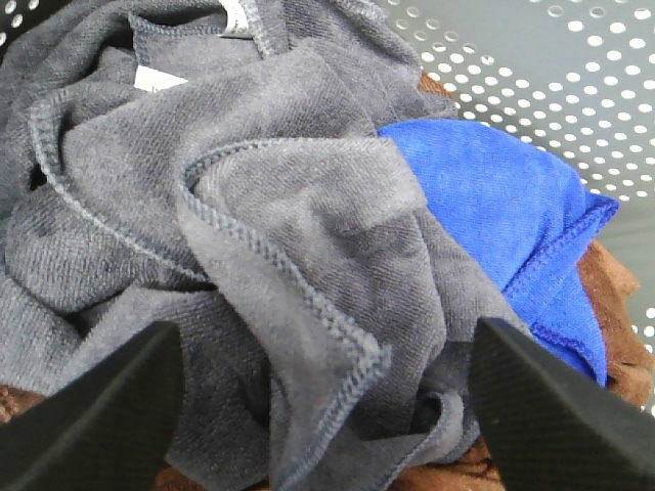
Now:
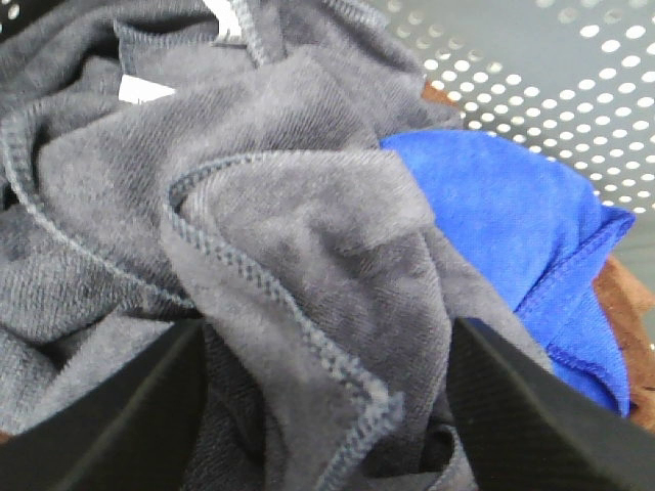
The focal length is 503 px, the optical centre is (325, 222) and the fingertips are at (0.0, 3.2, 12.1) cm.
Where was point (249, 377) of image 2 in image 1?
[256, 343]
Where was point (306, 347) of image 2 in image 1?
[308, 309]
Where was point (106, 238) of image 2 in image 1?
[126, 217]
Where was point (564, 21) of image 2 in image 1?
[552, 17]
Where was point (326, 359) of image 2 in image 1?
[326, 319]
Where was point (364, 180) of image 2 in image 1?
[362, 166]
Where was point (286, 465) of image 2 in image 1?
[289, 422]
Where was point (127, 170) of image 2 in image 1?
[144, 154]
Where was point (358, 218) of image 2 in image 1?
[356, 201]
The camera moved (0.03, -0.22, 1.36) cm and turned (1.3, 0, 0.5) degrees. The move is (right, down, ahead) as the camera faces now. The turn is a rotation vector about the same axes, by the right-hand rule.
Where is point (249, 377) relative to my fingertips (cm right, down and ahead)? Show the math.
In image 1: (256, 343)
Lens distortion: small
With the camera's turn undone = (256, 343) rotated by (-1.3, 0, -0.5) degrees = (257, 356)
Disparity in y = 356 - 377 = -21 px
Pixels from centre = 356 - 222 = 134 px
Depth = (focal length * move down - pixels from centre * move ahead) / disparity = (503 * (-0.22) - 134 * 1.36) / (-21) = (-110.66 - 182.24) / (-21) = -292.9 / (-21) = 13.9 cm
Right of the camera = (x - centre x) * depth / focal length = (249 - 325) * 13.9 / 503 = -2.1 cm
Down from the camera = (y - centre y) * depth / focal length = (377 - 222) * 13.9 / 503 = 4.3 cm
From the fingertips = (right, down, depth) - fingertips = (-2.1, 4.3, 13.9) - (0.0, 3.2, 12.1) = (-2.1, 1.1, 1.8) cm
Is that point where the fingertips would close? maybe
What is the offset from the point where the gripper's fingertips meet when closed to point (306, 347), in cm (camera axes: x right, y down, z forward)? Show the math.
In image 1: (308, 309)
Lens distortion: small
With the camera's turn undone = (308, 309) rotated by (-1.3, 0, -0.5) degrees = (309, 321)
Disparity in y = 321 - 347 = -26 px
Pixels from centre = 321 - 222 = 99 px
Depth = (focal length * move down - pixels from centre * move ahead) / disparity = (503 * (-0.22) - 99 * 1.36) / (-26) = (-110.66 - 134.64) / (-26) = -245.3 / (-26) = 9.4 cm
Right of the camera = (x - centre x) * depth / focal length = (306 - 325) * 9.4 / 503 = -0.4 cm
Down from the camera = (y - centre y) * depth / focal length = (347 - 222) * 9.4 / 503 = 2.3 cm
From the fingertips = (right, down, depth) - fingertips = (-0.4, 2.3, 9.4) - (0.0, 3.2, 12.1) = (-0.4, -0.9, -2.7) cm
Is that point where the fingertips would close? maybe
